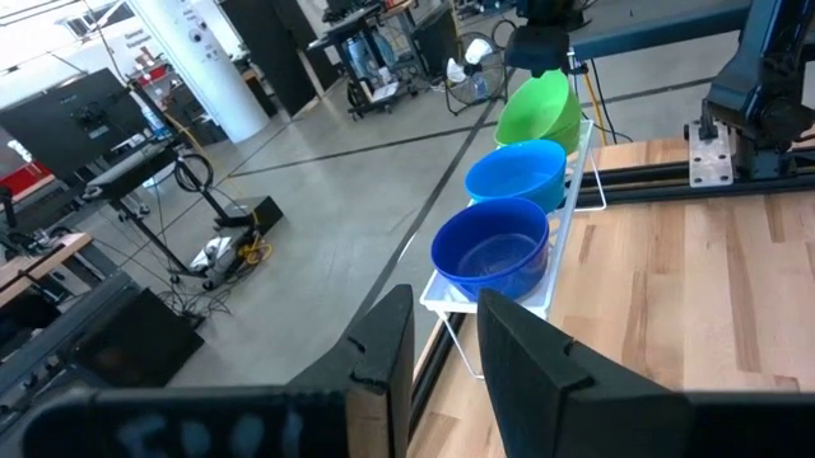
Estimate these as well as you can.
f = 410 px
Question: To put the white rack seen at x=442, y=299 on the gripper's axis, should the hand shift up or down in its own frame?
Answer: down

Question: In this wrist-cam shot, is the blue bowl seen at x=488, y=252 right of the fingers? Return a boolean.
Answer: true

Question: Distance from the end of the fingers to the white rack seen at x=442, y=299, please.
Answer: 31.9cm

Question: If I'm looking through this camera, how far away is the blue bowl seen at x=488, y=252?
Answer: 44.9cm

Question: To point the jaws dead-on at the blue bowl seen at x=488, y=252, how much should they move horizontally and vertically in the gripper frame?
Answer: right: 7.3cm, down: 11.8cm

